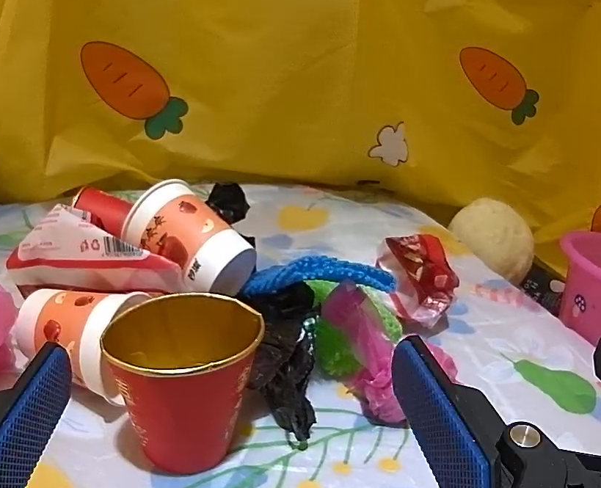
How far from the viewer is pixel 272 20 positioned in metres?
0.48

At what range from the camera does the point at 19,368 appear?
255 millimetres

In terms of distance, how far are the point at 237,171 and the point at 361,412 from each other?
396 millimetres

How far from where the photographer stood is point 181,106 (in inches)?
22.02

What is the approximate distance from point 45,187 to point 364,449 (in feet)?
1.46

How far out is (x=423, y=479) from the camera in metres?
0.23

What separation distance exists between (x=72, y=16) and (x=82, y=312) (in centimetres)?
40.0

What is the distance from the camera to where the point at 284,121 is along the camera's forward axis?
550 mm

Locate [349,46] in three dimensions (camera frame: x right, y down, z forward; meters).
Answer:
(0.063, -0.229, 0.488)

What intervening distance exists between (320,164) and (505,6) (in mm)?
408

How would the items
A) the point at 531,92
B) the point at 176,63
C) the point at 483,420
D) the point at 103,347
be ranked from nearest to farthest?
the point at 483,420, the point at 103,347, the point at 176,63, the point at 531,92

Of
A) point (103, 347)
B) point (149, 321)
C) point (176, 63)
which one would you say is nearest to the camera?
point (103, 347)

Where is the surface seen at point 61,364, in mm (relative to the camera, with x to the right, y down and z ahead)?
(-61, 32, 101)

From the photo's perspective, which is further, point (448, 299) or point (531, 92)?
point (531, 92)

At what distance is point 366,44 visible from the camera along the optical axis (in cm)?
49.1

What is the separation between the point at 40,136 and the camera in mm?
429

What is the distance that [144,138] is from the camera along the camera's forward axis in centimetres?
56.8

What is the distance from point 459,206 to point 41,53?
62.7cm

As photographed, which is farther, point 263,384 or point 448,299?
point 448,299

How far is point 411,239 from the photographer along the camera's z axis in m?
0.36

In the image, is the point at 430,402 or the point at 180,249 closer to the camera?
the point at 430,402

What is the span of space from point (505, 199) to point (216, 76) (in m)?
0.54

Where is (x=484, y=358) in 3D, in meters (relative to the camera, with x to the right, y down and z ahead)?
(0.160, 0.097, 0.352)
